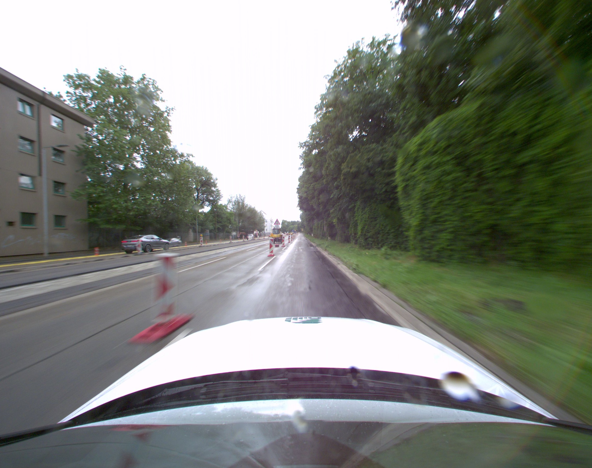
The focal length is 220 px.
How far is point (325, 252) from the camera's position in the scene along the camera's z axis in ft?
52.2

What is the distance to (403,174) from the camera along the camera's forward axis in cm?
871

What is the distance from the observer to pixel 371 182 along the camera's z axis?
13.3 meters

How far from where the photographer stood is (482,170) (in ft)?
23.2

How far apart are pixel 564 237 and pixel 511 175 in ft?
8.02

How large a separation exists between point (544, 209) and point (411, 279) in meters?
3.71

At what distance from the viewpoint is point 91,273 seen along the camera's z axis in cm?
965

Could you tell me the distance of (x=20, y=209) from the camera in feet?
69.3

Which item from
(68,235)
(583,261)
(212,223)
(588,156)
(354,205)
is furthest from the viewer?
(212,223)

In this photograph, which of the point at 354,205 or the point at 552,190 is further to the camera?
the point at 354,205

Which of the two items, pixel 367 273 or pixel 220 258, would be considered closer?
pixel 367 273

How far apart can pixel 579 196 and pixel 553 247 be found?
1439 millimetres

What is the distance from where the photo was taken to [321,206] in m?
35.2

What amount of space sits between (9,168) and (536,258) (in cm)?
3698

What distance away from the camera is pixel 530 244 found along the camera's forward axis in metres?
6.05

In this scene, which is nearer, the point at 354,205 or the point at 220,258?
the point at 220,258

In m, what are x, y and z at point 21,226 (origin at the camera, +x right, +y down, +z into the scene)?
(-26.63, -0.59, 21.16)

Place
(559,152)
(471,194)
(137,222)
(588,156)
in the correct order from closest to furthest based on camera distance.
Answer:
(588,156), (559,152), (471,194), (137,222)

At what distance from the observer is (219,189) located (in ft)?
210

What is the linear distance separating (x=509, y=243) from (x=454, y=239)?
1.43m

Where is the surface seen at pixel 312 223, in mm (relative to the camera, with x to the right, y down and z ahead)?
(3714, -2850, 68204)

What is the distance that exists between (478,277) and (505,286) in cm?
88

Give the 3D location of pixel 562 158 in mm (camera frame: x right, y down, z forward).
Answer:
(6207, -1748, 5249)
